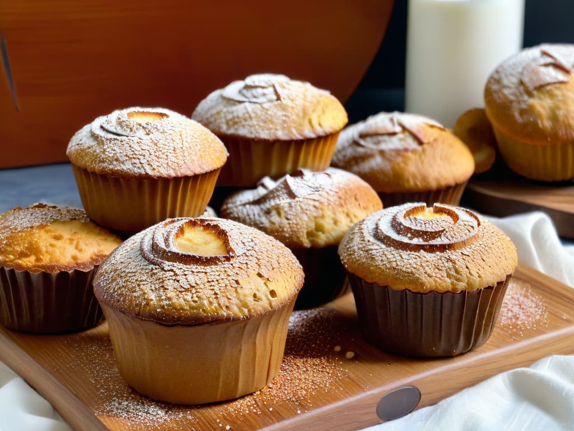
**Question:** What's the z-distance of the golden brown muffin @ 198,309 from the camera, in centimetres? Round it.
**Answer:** The depth is 39 centimetres.

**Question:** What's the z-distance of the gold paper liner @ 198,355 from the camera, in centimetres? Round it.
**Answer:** The depth is 40 centimetres.

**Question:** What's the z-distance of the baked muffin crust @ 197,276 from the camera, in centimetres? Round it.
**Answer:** The depth is 40 centimetres.

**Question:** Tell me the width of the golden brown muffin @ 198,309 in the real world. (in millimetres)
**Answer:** 71 millimetres wide.

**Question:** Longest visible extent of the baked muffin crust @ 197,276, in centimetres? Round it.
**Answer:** That's around 8 centimetres.

